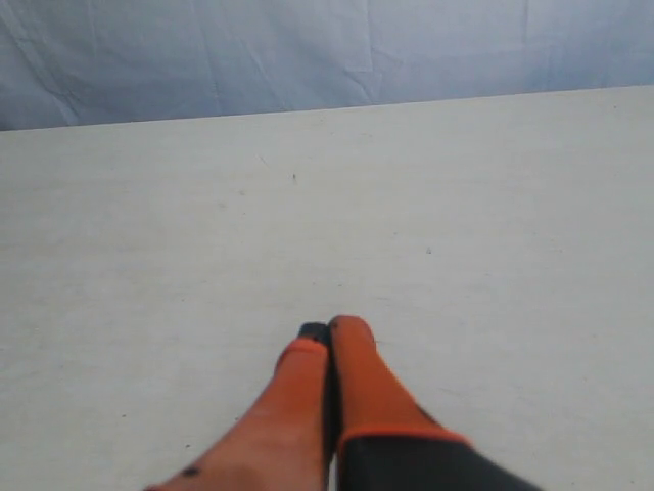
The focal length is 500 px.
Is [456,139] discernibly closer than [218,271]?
No

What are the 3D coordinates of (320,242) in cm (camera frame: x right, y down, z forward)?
(-0.5, 1.5, 42.2)

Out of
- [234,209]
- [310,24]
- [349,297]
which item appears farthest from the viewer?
[310,24]

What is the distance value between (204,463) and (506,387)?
0.266 metres

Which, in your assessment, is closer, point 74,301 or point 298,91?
point 74,301

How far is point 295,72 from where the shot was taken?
66.3 cm

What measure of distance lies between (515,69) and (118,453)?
0.588 m

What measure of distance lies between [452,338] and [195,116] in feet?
1.740

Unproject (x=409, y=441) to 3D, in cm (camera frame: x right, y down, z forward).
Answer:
(1.2, 3.0, 7.0)

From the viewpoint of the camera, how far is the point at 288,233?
437mm

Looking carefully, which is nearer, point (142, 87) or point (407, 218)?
point (407, 218)

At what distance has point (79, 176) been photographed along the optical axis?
1.832ft

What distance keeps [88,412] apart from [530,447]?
0.259m

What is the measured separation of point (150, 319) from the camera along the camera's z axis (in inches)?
14.72

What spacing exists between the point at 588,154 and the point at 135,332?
0.425 m

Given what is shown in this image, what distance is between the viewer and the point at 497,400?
0.944 feet

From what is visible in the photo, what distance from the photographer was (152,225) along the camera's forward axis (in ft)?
1.542

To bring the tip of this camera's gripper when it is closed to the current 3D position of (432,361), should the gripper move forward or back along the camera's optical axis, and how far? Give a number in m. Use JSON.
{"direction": "forward", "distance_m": 0.194}

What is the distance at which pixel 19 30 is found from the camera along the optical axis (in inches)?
26.34

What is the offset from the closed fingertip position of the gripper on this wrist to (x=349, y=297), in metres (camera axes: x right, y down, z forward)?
(0.016, 0.019, 0.247)

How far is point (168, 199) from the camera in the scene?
0.502 m

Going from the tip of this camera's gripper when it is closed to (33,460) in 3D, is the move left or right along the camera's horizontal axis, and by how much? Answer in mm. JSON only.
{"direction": "left", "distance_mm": 171}

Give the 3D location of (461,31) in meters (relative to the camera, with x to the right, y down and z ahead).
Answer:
(0.162, -0.231, 0.607)

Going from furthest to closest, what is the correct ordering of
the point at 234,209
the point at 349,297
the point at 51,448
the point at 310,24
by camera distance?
the point at 310,24 > the point at 234,209 > the point at 349,297 > the point at 51,448

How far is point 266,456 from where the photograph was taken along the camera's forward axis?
0.217ft

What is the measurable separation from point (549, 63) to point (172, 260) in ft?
1.648

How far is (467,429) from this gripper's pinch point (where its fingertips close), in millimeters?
190
